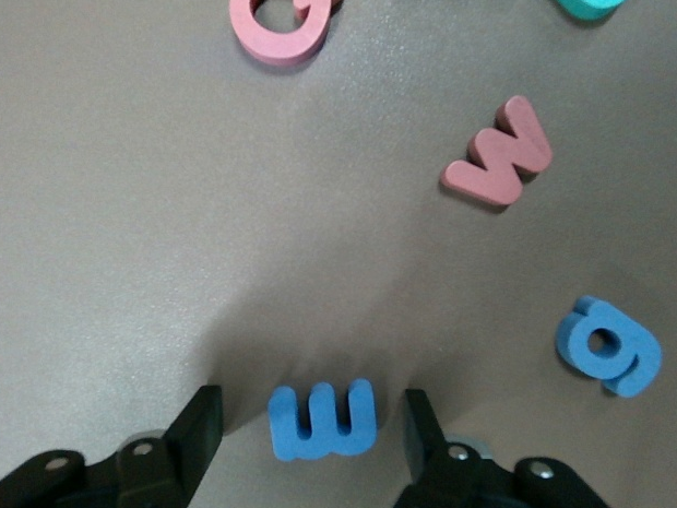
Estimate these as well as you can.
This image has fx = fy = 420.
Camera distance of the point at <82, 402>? Maybe 15.2 cm.
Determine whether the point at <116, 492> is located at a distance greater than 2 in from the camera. yes
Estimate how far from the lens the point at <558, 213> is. 14.4 cm, roughly.
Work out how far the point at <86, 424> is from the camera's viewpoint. Around 15.2 cm.
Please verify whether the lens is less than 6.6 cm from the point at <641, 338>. no
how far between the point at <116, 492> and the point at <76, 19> I get 14.6 cm.
